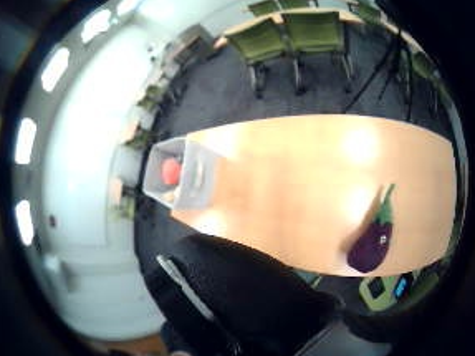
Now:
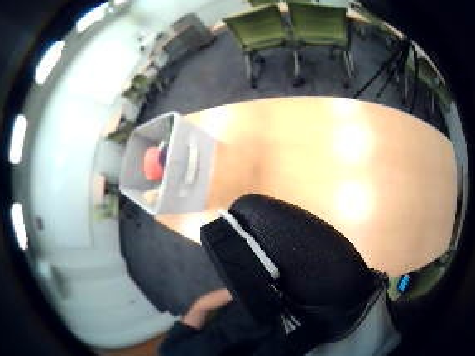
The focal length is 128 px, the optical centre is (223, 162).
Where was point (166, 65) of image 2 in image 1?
[177, 75]
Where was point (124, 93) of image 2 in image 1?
[139, 103]
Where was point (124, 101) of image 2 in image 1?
[139, 110]
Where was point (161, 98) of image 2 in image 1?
[174, 107]
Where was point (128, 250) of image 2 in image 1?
[140, 250]
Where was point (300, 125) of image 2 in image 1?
[281, 142]
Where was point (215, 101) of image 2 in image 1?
[225, 111]
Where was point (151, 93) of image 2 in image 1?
[164, 102]
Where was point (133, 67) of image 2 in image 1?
[145, 78]
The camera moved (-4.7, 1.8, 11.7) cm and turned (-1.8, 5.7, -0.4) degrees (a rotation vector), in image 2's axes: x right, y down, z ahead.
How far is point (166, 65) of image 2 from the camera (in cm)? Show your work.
Same point in image 1: (177, 75)
Lens distortion: too large to triangulate
Depth by eye ≈ 258.6 cm
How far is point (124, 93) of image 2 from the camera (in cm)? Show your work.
Same point in image 1: (139, 103)
Lens distortion: too large to triangulate
Depth by eye ≈ 191.1 cm
